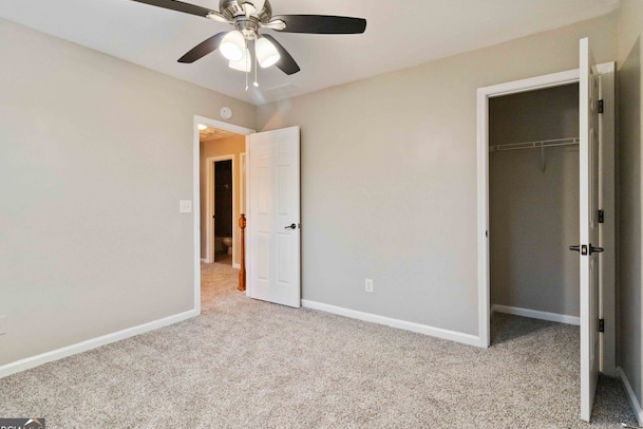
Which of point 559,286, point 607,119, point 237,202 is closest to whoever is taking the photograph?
point 607,119

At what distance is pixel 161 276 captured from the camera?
3.08 m

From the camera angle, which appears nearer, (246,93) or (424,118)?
(424,118)

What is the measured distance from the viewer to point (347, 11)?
6.90 feet

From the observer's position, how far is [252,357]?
243 cm

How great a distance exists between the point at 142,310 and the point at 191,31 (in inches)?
93.2

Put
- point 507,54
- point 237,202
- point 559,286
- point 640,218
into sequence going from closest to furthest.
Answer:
point 640,218 < point 507,54 < point 559,286 < point 237,202

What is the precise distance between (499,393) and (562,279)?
186 cm

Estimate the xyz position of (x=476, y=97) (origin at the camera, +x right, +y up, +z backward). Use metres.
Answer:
(1.24, 0.93, -2.62)

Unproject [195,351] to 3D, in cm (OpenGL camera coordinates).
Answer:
(-99, -107, -254)

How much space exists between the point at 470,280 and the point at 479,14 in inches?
76.5

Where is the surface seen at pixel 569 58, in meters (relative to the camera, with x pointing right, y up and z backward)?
(1.73, 1.09, -2.31)

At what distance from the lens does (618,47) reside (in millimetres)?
2170

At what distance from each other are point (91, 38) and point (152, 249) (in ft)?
5.77

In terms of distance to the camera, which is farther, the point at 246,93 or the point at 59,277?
the point at 246,93

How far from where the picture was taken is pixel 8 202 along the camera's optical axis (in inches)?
85.4

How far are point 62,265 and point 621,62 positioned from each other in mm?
4115

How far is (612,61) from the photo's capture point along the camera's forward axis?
2165 mm

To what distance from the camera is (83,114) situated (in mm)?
2534

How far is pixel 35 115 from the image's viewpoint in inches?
90.1

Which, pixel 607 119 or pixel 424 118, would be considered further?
pixel 424 118

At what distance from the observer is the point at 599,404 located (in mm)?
1877

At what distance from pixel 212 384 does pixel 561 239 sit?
3365mm
